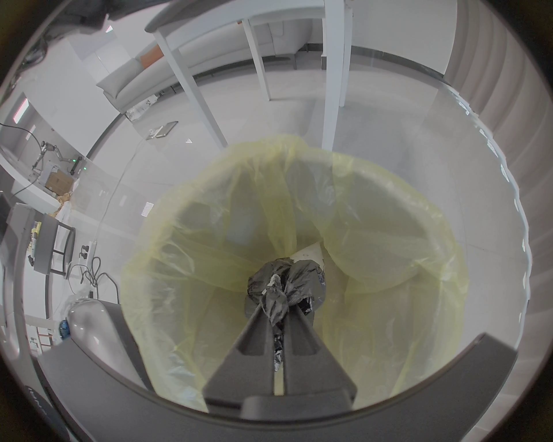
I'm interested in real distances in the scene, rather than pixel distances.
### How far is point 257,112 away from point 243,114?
Roughly 7.1 cm

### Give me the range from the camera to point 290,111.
Roughly 50.8 cm

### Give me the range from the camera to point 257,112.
Roughly 54.8 cm

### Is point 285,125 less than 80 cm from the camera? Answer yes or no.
Yes

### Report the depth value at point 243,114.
Roughly 56.6 cm

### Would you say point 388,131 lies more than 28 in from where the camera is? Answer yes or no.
No

